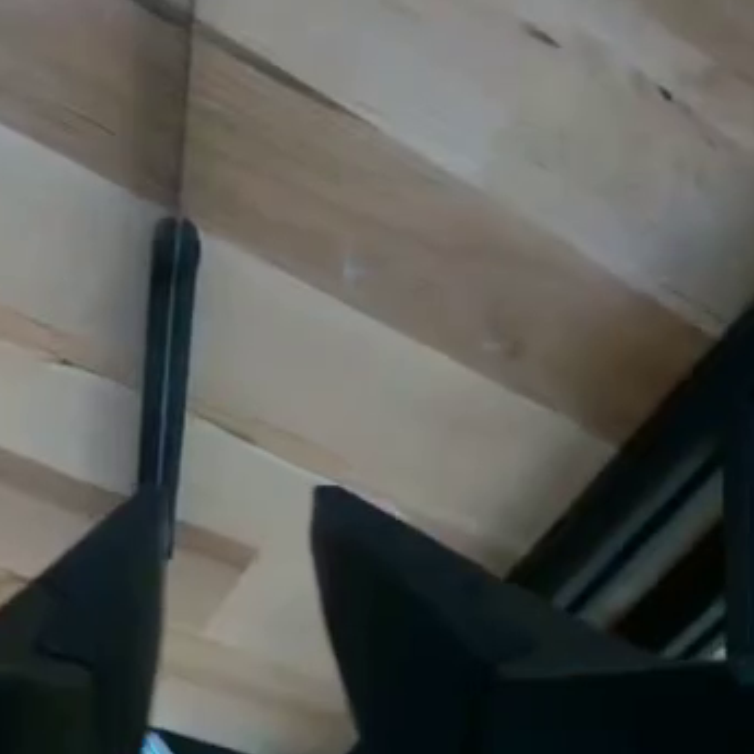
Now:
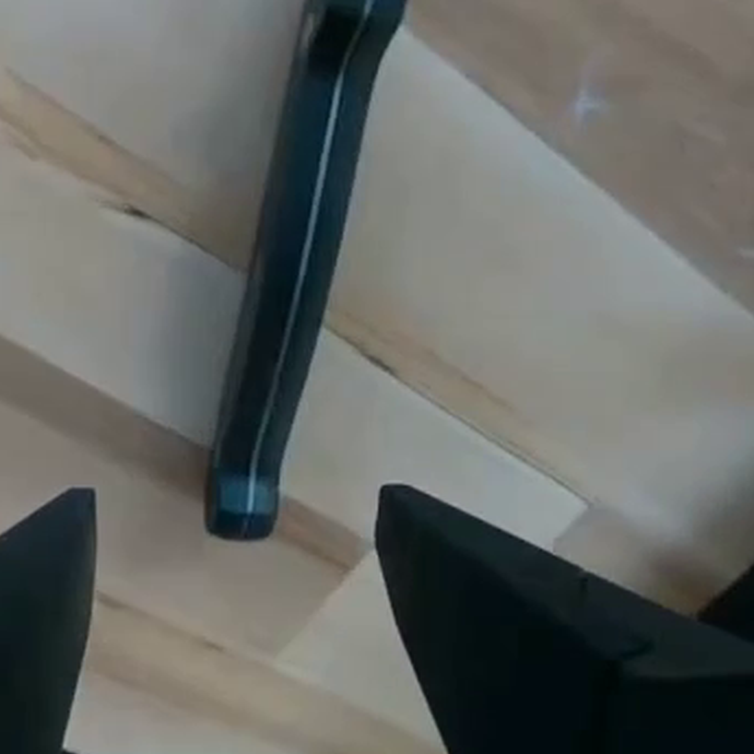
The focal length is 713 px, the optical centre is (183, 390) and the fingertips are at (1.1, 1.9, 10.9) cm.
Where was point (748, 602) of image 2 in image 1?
[532, 569]
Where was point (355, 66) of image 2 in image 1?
[186, 286]
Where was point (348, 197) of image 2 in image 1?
[188, 349]
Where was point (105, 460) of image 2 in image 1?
[67, 511]
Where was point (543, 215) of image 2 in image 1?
[337, 339]
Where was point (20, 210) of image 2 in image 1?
out of view
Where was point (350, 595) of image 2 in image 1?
[248, 586]
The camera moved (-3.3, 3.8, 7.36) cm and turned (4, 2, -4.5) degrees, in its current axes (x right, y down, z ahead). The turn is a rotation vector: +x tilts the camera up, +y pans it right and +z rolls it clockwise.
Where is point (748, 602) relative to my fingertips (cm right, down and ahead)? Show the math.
Same point in image 1: (532, 569)
Lens distortion: small
Corrected for the turn = (532, 569) rotated by (-4, -2, 4.5) degrees = (492, 646)
Parallax in x = 492 − 748 = -256 px
Pixels from centre = 492 − 183 = 309 px
Depth = (focal length × move right − pixels from centre × move ahead) ÷ parallax = (713 × (-3.3) − 309 × 7.36) ÷ (-256) = (-2352.9 − 2274.24) ÷ (-256) = -4627.14 ÷ (-256) = 18.1 cm
Right of the camera ≈ 14.6 cm
Down from the camera ≈ 5.4 cm
From the fingertips = (right, down, depth) − fingertips = (14.6, 5.4, 18.1) − (1.1, 1.9, 10.9) = (13.5, 3.5, 7.2) cm
If I closed now, would that point be between the fingertips? no
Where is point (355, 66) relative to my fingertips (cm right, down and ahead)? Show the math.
Same point in image 1: (186, 286)
Lens distortion: small
Corrected for the turn = (186, 286) rotated by (-4, -2, 4.5) degrees = (167, 336)
Parallax in y = 336 − 66 = 270 px
Pixels from centre = 336 − 390 = -54 px
Depth = (focal length × move down − pixels from centre × move ahead) ÷ parallax = (713 × 3.8 − (-54) × 7.36) ÷ 270 = (2709.4 − (-397.44)) ÷ 270 = 3106.84 ÷ 270 = 11.5 cm
Right of the camera = (x − centre x) × depth ÷ focal length = (355 − 183) × 11.5 ÷ 713 = 2.8 cm
Down from the camera = (y − centre y) × depth ÷ focal length = (66 − 390) × 11.5 ÷ 713 = -5.2 cm
From the fingertips = (right, down, depth) − fingertips = (2.8, -5.2, 11.5) − (1.1, 1.9, 10.9) = (1.7, -7.1, 0.6) cm
If I closed now, would that point be between the fingertips? no
